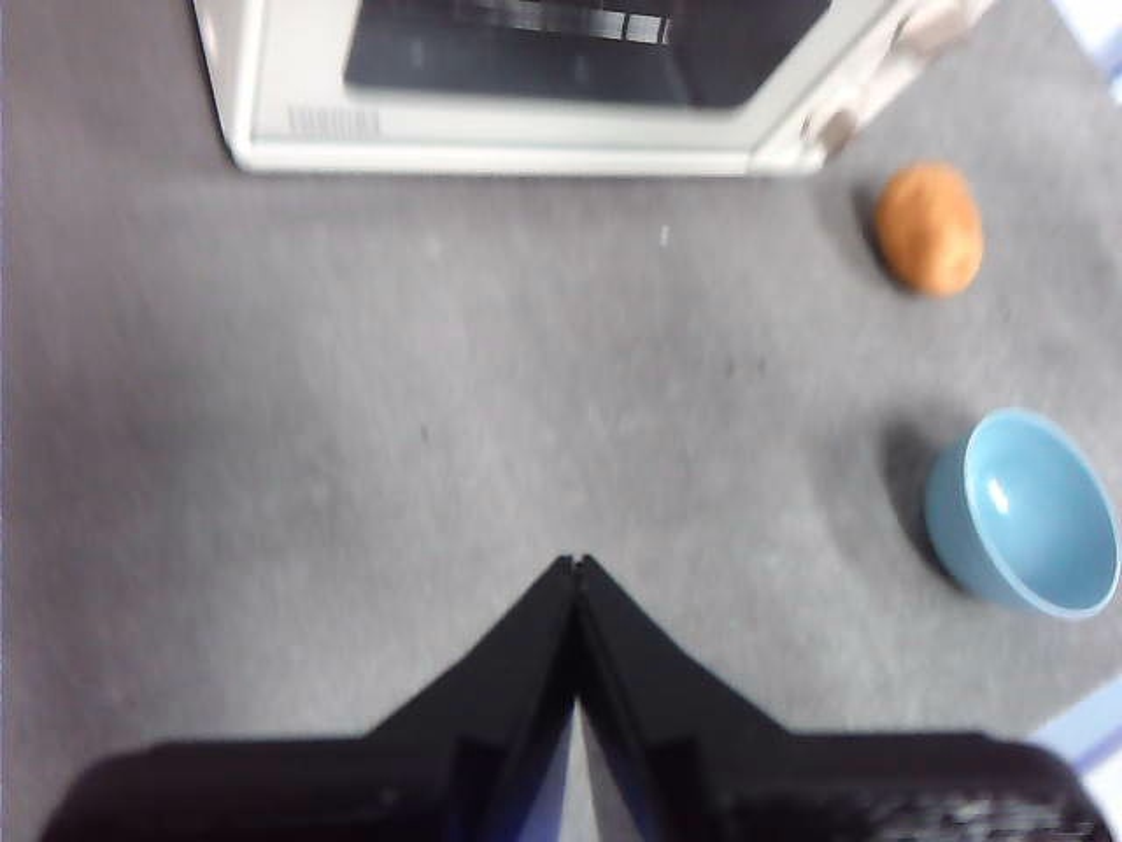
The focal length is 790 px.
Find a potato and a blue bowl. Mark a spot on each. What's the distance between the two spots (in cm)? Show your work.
Potato: at (930, 220), depth ≈ 52.7 cm
Blue bowl: at (1019, 516), depth ≈ 50.1 cm
Gap across the image ≈ 19.7 cm
Depth gap = 52.7 - 50.1 = 2.6 cm
Distance = √(gap across the image² + depth gap²) = √(19.7² + 2.6²) = 19.9 cm
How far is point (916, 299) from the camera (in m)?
0.564
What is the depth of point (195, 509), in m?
0.322
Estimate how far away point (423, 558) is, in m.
0.352
